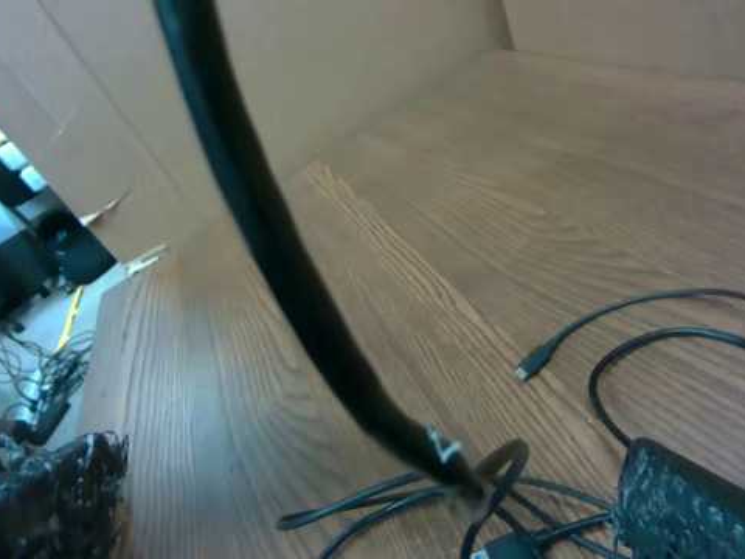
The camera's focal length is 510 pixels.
Relative to where the hand is now, is the small plug connector at (x=534, y=362) left or right?
right
If the gripper moves 20 cm in the direction it points, is it still short of the small plug connector at (x=534, y=362), or not?
yep
